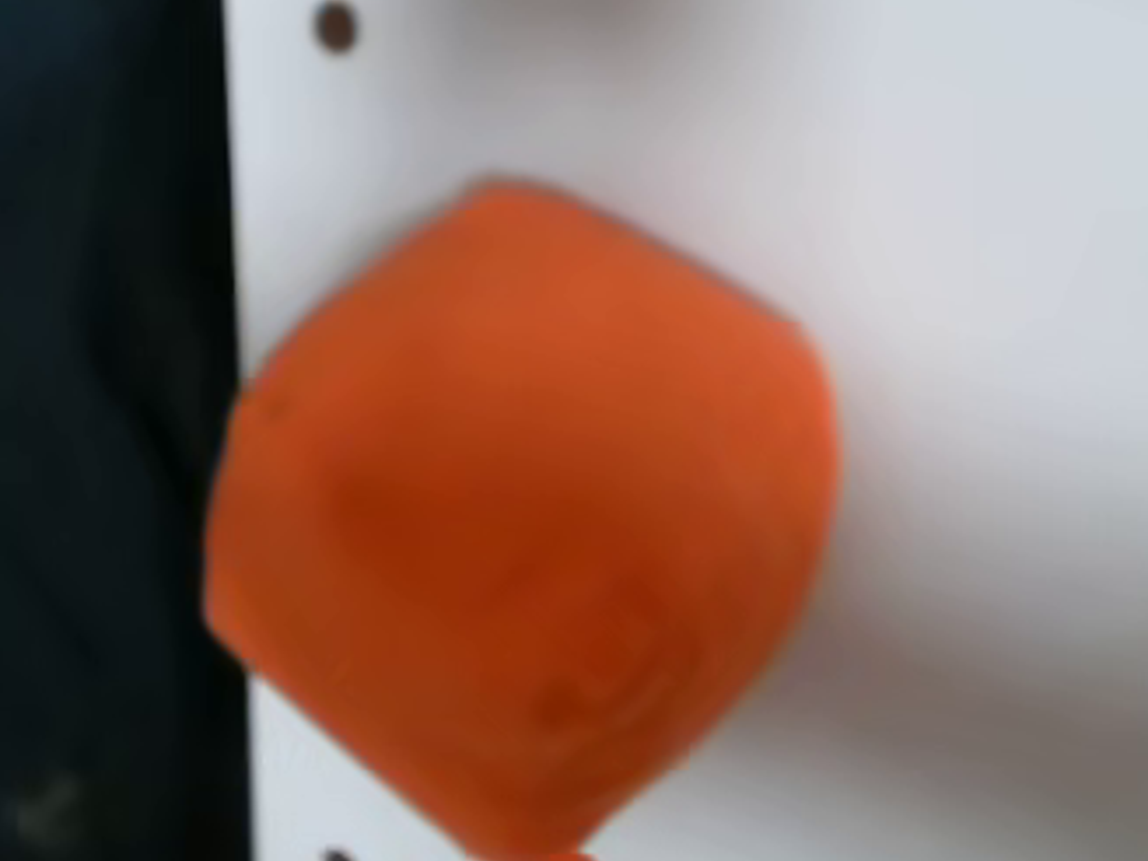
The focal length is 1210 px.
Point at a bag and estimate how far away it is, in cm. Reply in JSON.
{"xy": [519, 516], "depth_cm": 13.6}
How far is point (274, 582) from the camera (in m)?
0.147
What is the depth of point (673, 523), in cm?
14.1
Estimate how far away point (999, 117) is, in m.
0.150
